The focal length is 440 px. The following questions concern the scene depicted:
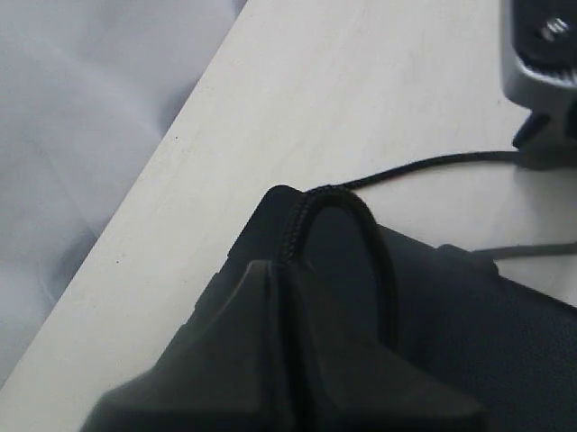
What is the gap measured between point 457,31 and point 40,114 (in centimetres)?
35.6

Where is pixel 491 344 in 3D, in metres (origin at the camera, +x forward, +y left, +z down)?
(0.200, -0.092, 0.067)

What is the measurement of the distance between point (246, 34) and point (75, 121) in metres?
0.208

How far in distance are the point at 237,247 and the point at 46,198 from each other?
0.730ft

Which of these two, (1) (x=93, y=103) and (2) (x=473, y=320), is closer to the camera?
(2) (x=473, y=320)

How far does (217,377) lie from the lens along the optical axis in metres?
0.065

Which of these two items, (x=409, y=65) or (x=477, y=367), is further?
(x=409, y=65)

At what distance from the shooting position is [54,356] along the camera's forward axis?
40.1cm

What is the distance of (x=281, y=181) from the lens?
37.7cm

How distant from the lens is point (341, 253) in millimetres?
253

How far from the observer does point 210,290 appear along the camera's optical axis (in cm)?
28.4

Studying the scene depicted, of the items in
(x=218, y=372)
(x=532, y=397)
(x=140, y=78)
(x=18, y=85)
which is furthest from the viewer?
(x=140, y=78)

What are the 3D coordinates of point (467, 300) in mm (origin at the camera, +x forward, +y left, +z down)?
(213, -86, 50)

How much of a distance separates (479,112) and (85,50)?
338 mm

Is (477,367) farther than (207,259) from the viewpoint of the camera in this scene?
No

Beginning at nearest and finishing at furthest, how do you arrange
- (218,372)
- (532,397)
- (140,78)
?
1. (218,372)
2. (532,397)
3. (140,78)

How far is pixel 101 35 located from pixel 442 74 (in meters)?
0.304

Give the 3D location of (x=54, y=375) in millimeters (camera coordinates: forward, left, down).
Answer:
(391, 202, 157)

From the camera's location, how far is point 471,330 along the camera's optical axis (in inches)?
8.11

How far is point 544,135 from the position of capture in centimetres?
26.3

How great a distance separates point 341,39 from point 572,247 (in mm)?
272

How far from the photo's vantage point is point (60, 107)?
0.394 meters

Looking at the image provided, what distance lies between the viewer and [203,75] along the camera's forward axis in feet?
1.646
